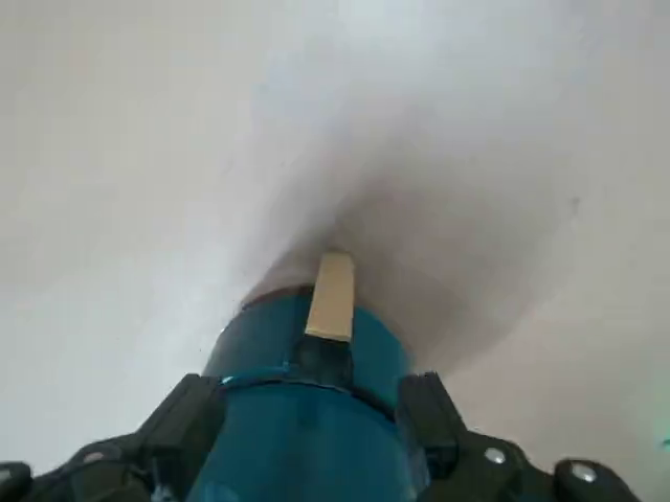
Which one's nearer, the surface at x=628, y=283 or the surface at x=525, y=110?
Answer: surface at x=525, y=110
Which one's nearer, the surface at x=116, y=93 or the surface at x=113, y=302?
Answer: surface at x=116, y=93
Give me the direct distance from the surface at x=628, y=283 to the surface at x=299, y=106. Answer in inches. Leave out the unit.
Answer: 15.1
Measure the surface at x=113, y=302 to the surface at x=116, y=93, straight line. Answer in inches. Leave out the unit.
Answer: 9.1
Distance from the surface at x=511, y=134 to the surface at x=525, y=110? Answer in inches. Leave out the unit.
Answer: 0.9
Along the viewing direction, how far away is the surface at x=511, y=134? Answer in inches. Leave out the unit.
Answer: 14.4
